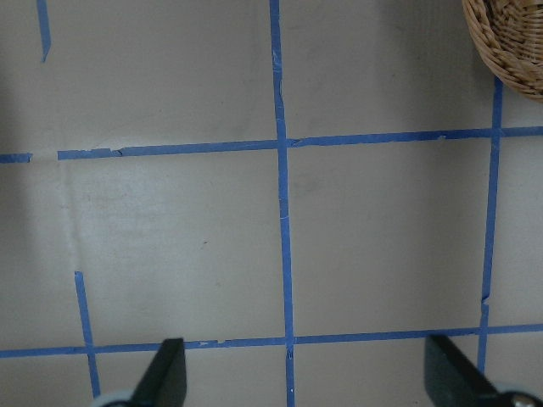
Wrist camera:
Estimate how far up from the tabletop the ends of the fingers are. 29.2 centimetres
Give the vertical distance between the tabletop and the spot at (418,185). 0.0 centimetres
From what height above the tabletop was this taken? 43.8 centimetres
